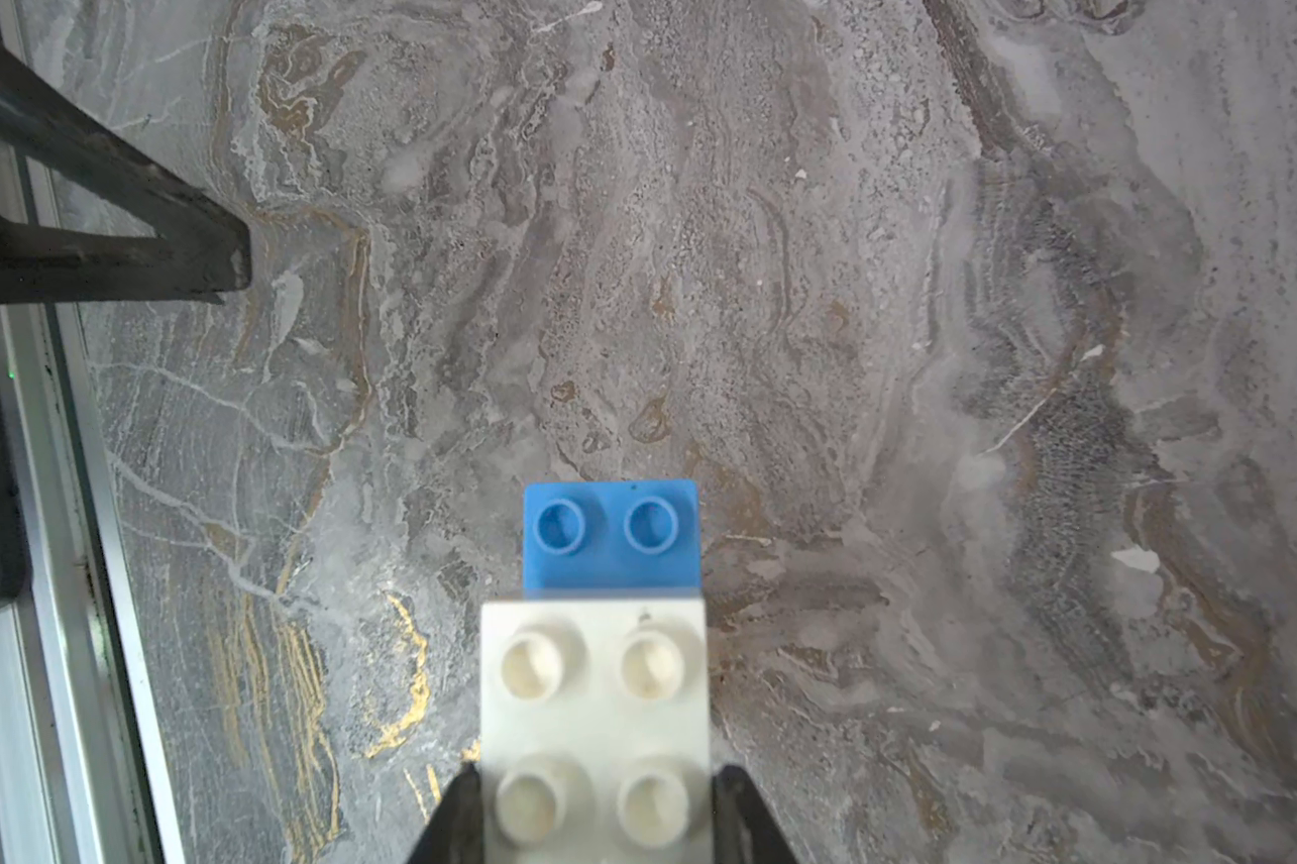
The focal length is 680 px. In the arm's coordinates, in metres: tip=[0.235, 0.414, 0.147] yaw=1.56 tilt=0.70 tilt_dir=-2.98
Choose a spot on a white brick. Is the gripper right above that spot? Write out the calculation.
White brick: at (595, 667)
Going straight down, the gripper lands at: (607, 812)
Error right in the image ≈ -0.001 m
Error up in the image ≈ 0.019 m
Image right, in the arm's axes = (cos(yaw), sin(yaw)) = (cos(1.56), sin(1.56)) = (0.011, 1.000)
Image up, in the arm's axes = (-sin(yaw), cos(yaw)) = (-1.000, 0.011)
Move = error right · image right + error up · image up = -0.001 · (0.011, 1.000) + 0.019 · (-1.000, 0.011) = (-0.019, -0.001) m
Goal = tip + move = (0.235, 0.414) + (-0.019, -0.001) = (0.216, 0.413) m
Length of the move = √((-0.019)² + (-0.001)²) = 0.019 m
Lined up (within 0.02 m)? 0.019 < 0.02, so yes
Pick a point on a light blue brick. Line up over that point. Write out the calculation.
Light blue brick: at (610, 531)
Going straight down, the gripper lands at: (607, 812)
Error right in the image ≈ -0.001 m
Error up in the image ≈ 0.038 m
Image right, in the arm's axes = (cos(yaw), sin(yaw)) = (cos(1.56), sin(1.56)) = (0.011, 1.000)
Image up, in the arm's axes = (-sin(yaw), cos(yaw)) = (-1.000, 0.011)
Move = error right · image right + error up · image up = -0.001 · (0.011, 1.000) + 0.038 · (-1.000, 0.011) = (-0.038, -0.001) m
Goal = tip + move = (0.235, 0.414) + (-0.038, -0.001) = (0.197, 0.413) m
Length of the move = √((-0.038)² + (-0.001)²) = 0.038 m
Lined up to begin with (within 0.02 m)? 0.038 ≥ 0.02, so no
